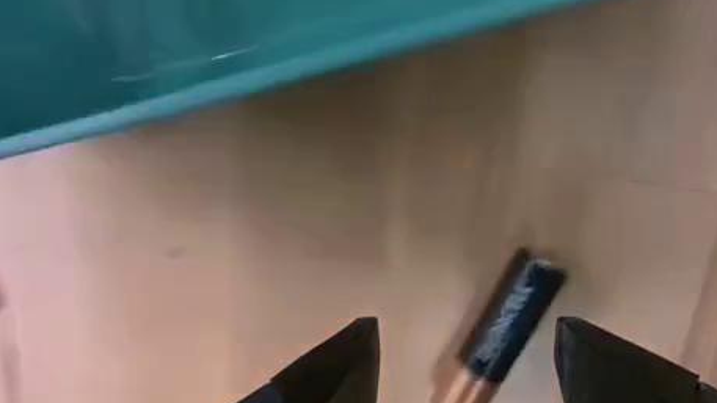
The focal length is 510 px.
fingertip-to-blue bin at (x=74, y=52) lateral offset (millimeters): left by 99
wrist-cam vertical offset from the gripper axis to the blue bin (millimeters): up by 60
remaining fingertip advance to the blue bin (millimeters): 38
